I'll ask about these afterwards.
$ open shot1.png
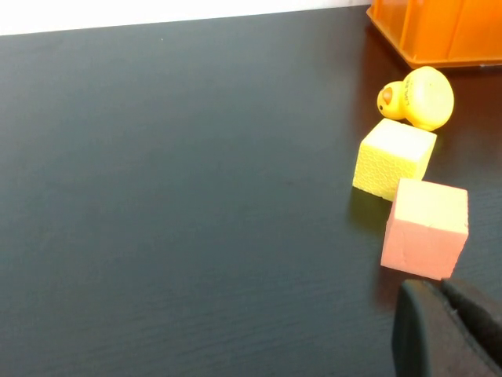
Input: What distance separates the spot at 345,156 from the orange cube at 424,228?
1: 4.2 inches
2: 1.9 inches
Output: 1
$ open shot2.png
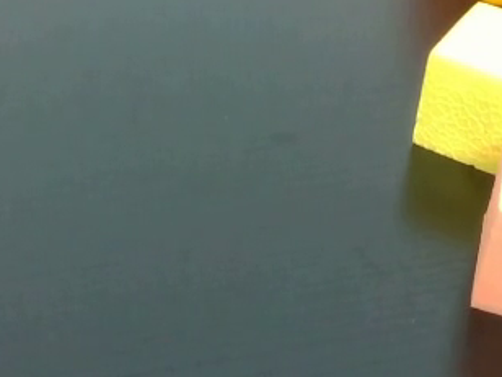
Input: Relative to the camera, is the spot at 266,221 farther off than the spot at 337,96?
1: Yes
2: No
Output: 2
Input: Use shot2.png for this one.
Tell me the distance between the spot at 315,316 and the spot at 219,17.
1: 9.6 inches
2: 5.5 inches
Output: 2
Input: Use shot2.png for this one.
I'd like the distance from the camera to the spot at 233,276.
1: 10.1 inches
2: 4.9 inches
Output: 1
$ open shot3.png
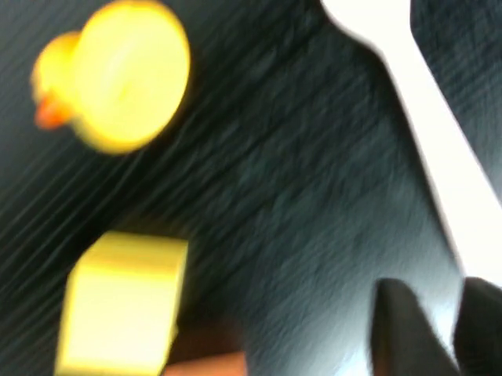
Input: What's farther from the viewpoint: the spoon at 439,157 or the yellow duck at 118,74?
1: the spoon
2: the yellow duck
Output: 1
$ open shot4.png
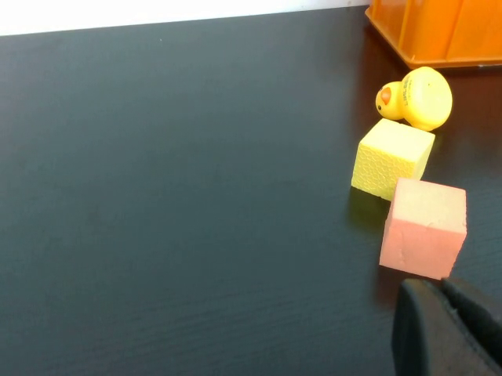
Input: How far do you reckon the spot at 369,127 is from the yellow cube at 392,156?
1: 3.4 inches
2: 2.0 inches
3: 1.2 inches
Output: 1
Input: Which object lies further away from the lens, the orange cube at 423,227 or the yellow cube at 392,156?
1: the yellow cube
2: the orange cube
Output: 1
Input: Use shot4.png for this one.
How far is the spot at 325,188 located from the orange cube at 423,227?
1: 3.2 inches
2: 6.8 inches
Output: 1
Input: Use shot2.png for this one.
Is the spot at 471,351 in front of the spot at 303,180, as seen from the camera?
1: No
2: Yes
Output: 2
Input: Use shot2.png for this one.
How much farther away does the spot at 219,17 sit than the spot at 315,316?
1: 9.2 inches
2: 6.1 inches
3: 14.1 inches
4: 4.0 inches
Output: 4
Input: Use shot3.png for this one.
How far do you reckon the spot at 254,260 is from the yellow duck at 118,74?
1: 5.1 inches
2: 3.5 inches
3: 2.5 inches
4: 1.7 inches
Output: 2
